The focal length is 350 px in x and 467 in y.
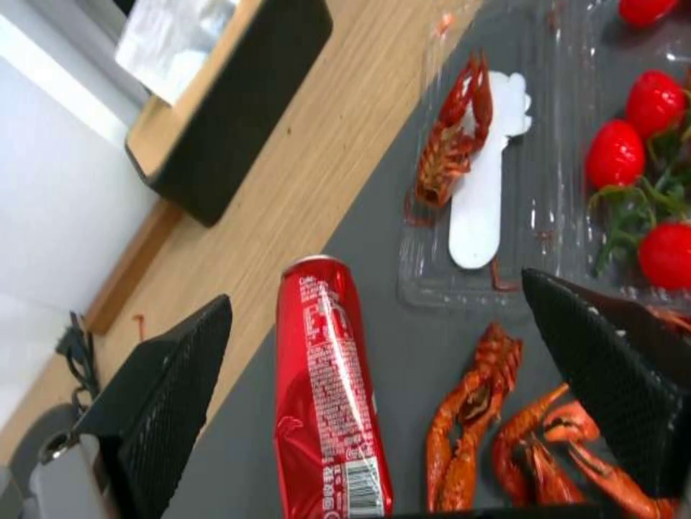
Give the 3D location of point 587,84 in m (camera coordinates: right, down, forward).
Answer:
(0.168, -0.093, 0.239)

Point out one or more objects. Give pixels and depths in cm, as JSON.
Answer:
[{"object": "red soda can", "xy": [328, 389], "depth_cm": 22.0}]

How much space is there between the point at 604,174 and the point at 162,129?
371 mm

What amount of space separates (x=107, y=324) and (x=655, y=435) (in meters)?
0.501

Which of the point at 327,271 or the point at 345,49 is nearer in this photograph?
the point at 327,271

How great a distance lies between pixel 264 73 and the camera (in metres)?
0.352

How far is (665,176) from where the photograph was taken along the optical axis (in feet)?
0.627

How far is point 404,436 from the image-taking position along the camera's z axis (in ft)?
0.768

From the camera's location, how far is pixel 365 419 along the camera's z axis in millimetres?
211

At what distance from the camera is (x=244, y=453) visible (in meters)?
0.289

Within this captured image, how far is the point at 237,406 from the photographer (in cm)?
30.5

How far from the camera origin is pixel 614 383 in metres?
0.080

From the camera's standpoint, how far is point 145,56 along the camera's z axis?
12.75 inches

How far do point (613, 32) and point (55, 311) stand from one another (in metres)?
0.583

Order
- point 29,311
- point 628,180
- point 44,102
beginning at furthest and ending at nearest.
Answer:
point 29,311, point 44,102, point 628,180

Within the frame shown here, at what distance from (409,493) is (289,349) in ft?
0.342

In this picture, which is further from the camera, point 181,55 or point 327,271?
point 181,55

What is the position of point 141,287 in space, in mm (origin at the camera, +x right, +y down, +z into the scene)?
(-247, 22, 422)
